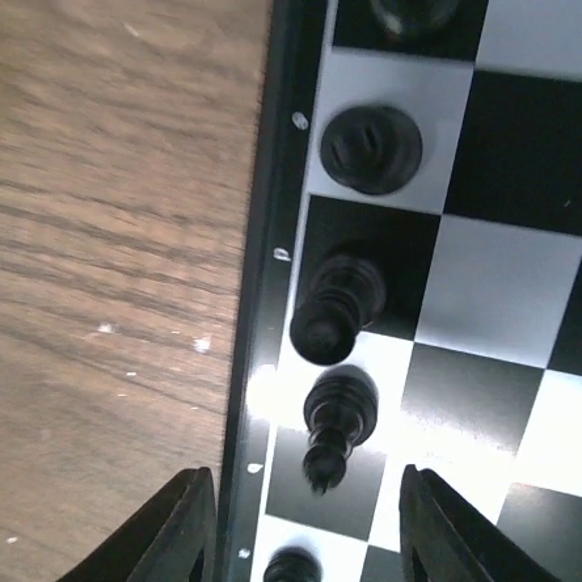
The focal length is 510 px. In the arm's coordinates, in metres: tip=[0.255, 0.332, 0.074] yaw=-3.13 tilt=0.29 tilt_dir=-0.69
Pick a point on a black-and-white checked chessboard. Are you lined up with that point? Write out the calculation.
Black-and-white checked chessboard: at (543, 357)
Spot straight below the gripper: (321, 458)
Offset right in the image ≈ 0.048 m
Offset up in the image ≈ 0.016 m
Image right, in the arm's axes = (cos(yaw), sin(yaw)) = (cos(-3.13), sin(-3.13)) = (-1.000, -0.012)
Image up, in the arm's axes = (-sin(yaw), cos(yaw)) = (0.012, -1.000)
Move = offset right × image right + offset up × image up = 0.048 × (-1.000, -0.012) + 0.016 × (0.012, -1.000) = (-0.048, -0.017) m
Target = tip + move = (0.255, 0.332) + (-0.048, -0.017) = (0.207, 0.315) m
Distance to move = √((-0.048)² + (-0.017)²) = 0.051 m
Lined up (within 0.02 m)? 0.051 ≥ 0.02, so no
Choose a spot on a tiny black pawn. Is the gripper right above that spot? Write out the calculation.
Tiny black pawn: at (292, 573)
Spot straight below the gripper: (321, 458)
Offset right in the image ≈ -0.014 m
Offset up in the image ≈ -0.054 m
Image right, in the arm's axes = (cos(yaw), sin(yaw)) = (cos(-3.13), sin(-3.13)) = (-1.000, -0.012)
Image up, in the arm's axes = (-sin(yaw), cos(yaw)) = (0.012, -1.000)
Move = offset right × image right + offset up × image up = -0.014 × (-1.000, -0.012) + (-0.054) × (0.012, -1.000) = (0.013, 0.054) m
Target = tip + move = (0.255, 0.332) + (0.013, 0.054) = (0.268, 0.386) m
Distance to move = √(0.013² + 0.054²) = 0.056 m
Lined up (within 0.02 m)? 0.056 ≥ 0.02, so no
